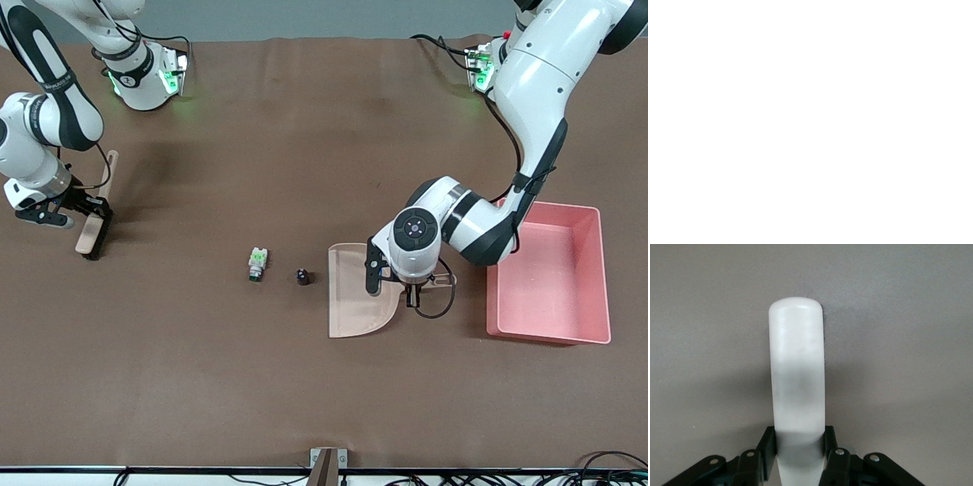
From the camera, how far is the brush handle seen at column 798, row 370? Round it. The picture puts the brush handle seen at column 798, row 370 at a depth of 5in.
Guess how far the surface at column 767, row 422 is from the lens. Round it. The distance between the lens and the surface at column 767, row 422 is 7in.
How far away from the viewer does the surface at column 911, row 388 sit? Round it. In camera coordinates, the surface at column 911, row 388 has a depth of 7in.
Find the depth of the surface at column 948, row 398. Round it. The surface at column 948, row 398 appears at a camera distance of 7in.
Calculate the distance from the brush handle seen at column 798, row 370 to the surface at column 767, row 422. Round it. The distance of the brush handle seen at column 798, row 370 from the surface at column 767, row 422 is about 3in.
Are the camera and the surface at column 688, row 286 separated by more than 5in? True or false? true
